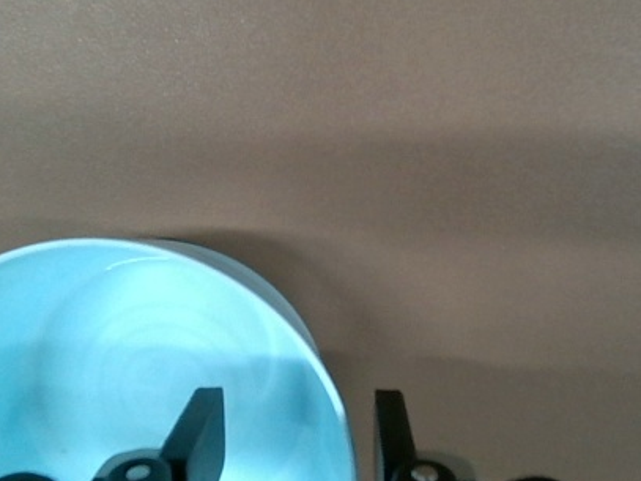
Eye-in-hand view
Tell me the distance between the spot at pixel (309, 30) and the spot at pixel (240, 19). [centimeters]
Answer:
1.9 cm
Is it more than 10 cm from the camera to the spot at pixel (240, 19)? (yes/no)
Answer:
yes
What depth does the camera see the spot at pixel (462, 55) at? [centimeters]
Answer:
16.2 cm
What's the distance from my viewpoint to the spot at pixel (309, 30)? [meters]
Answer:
0.164 m
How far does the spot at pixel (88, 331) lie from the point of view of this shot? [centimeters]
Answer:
18.7 cm
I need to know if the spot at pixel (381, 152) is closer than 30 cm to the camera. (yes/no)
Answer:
yes
